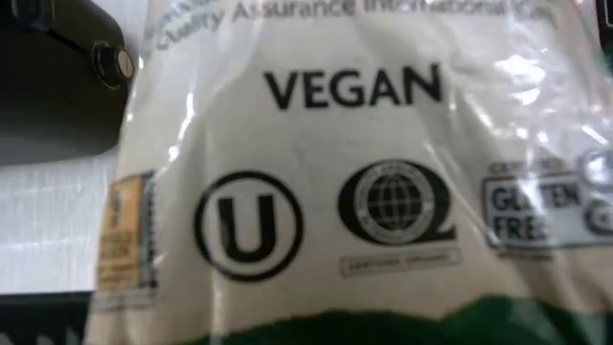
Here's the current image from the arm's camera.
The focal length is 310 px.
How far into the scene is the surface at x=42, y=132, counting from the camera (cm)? 22.9
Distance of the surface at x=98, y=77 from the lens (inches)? 10.2
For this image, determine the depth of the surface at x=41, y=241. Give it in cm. 32.0
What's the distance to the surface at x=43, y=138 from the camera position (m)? 0.236
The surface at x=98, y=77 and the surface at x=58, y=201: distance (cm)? 15.2
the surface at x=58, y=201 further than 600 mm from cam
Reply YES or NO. NO.
